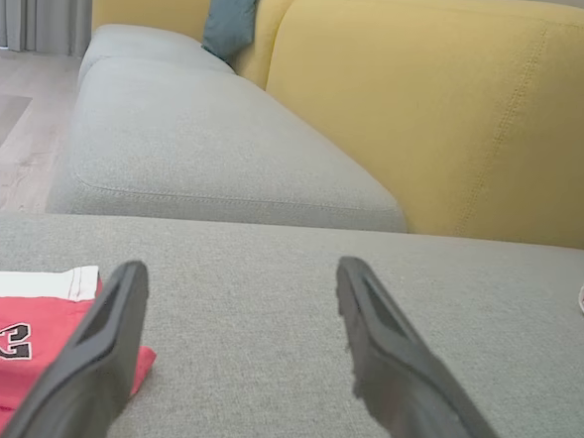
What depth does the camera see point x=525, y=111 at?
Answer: 0.731 metres
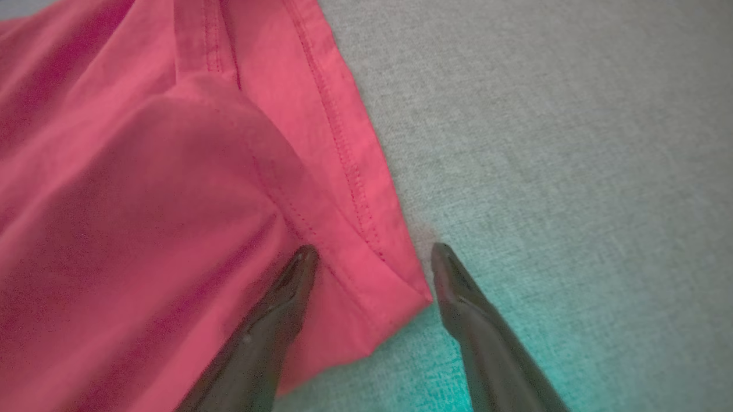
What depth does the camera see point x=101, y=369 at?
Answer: 0.082 metres
